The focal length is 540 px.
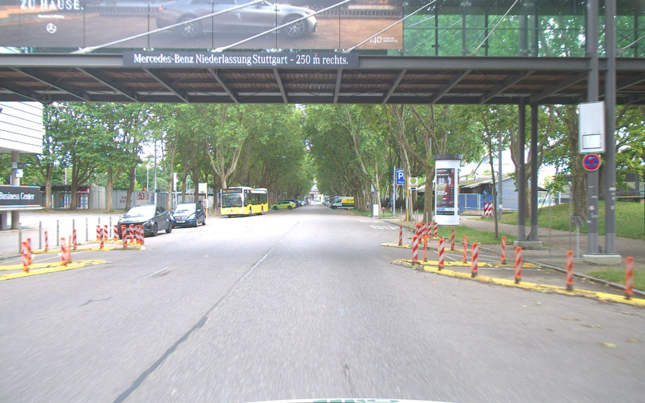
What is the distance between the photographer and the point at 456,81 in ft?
51.2

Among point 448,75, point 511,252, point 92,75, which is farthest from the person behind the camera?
point 511,252

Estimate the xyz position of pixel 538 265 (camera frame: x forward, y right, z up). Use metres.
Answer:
(14.11, 5.49, -1.66)

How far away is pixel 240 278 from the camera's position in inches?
428

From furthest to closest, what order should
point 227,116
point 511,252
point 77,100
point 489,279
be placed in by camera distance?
1. point 227,116
2. point 77,100
3. point 511,252
4. point 489,279

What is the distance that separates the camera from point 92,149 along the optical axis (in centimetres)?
6109

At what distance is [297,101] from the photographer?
1896cm

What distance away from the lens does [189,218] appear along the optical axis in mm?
35349

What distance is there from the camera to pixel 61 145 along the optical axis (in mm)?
60889

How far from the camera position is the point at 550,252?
1756 cm

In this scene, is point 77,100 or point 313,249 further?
point 77,100

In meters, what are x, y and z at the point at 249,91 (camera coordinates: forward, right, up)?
(17.71, -2.55, 3.32)

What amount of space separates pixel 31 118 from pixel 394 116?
26.3m

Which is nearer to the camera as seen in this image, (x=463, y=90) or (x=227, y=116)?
(x=463, y=90)

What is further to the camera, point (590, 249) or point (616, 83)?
point (590, 249)

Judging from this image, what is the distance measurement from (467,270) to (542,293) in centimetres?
313

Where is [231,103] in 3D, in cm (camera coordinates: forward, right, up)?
(1891, -337, 315)

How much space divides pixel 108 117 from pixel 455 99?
5344cm

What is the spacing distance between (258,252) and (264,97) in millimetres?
5691

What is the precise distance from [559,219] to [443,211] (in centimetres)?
878

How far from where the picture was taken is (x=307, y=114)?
7363 centimetres

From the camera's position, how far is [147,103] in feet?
61.8

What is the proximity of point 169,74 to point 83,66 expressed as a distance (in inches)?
98.4
